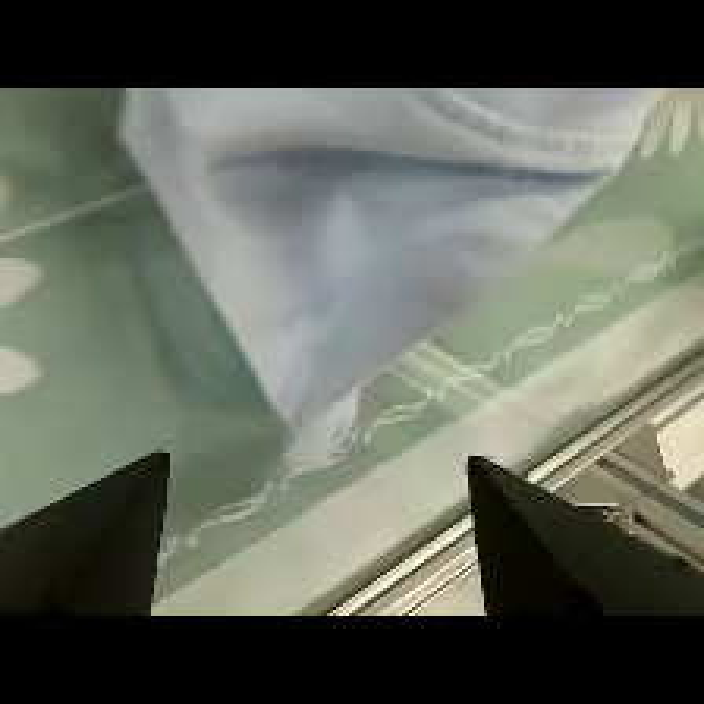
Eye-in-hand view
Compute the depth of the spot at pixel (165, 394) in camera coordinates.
About 21.6 cm.
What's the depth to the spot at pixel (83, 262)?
About 18.5 cm.
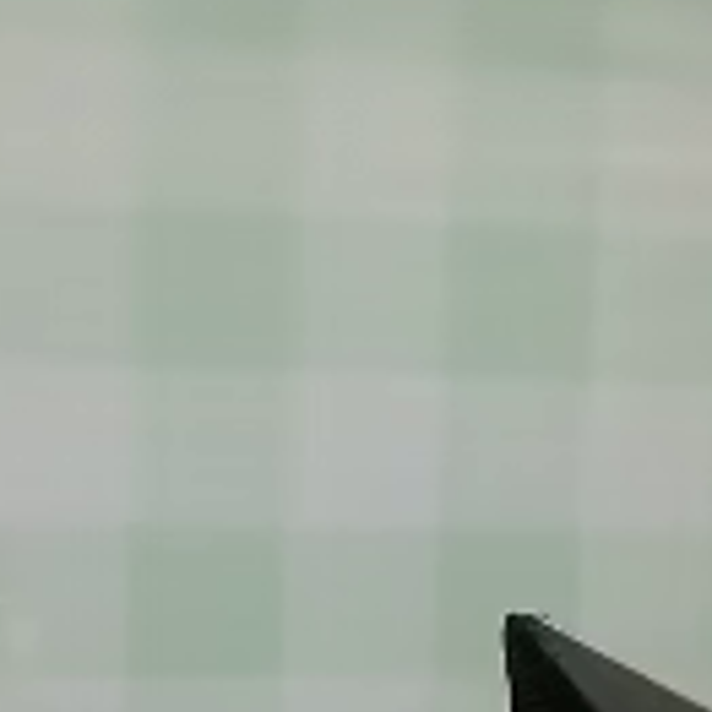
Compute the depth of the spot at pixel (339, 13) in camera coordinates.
About 32.7 cm.
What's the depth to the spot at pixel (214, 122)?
About 32.1 cm.
